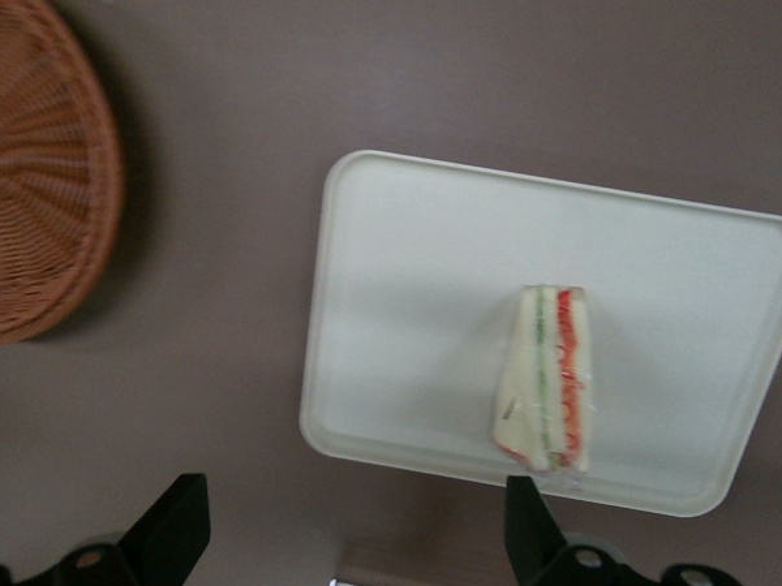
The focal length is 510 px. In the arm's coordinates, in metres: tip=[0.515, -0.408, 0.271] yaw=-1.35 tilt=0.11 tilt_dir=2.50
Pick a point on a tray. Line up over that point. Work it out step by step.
Tray: at (409, 298)
Spot straight below the gripper: (409, 306)
Offset right in the image ≈ 0.001 m
Offset up in the image ≈ 0.007 m
Image right, in the arm's axes = (cos(yaw), sin(yaw)) = (cos(-1.35), sin(-1.35)) = (0.219, -0.976)
Image up, in the arm's axes = (-sin(yaw), cos(yaw)) = (0.976, 0.219)
Move = offset right · image right + offset up · image up = 0.001 · (0.219, -0.976) + 0.007 · (0.976, 0.219) = (0.007, 0.001) m
New position = tip + move = (0.515, -0.408) + (0.007, 0.001) = (0.522, -0.407) m
Distance to move = √(0.007² + 0.001²) = 0.007 m
Lined up to begin with (within 0.02 m)? 0.007 < 0.02, so yes
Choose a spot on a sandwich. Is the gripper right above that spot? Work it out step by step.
Sandwich: at (550, 378)
Spot straight below the gripper: (409, 306)
Offset right in the image ≈ 0.106 m
Offset up in the image ≈ -0.039 m
Image right, in the arm's axes = (cos(yaw), sin(yaw)) = (cos(-1.35), sin(-1.35)) = (0.219, -0.976)
Image up, in the arm's axes = (-sin(yaw), cos(yaw)) = (0.976, 0.219)
Move = offset right · image right + offset up · image up = 0.106 · (0.219, -0.976) + (-0.039) · (0.976, 0.219) = (-0.015, -0.112) m
New position = tip + move = (0.515, -0.408) + (-0.015, -0.112) = (0.500, -0.520) m
Distance to move = √((-0.015)² + (-0.112)²) = 0.113 m
Lined up (within 0.02 m)? 0.113 ≥ 0.02, so no
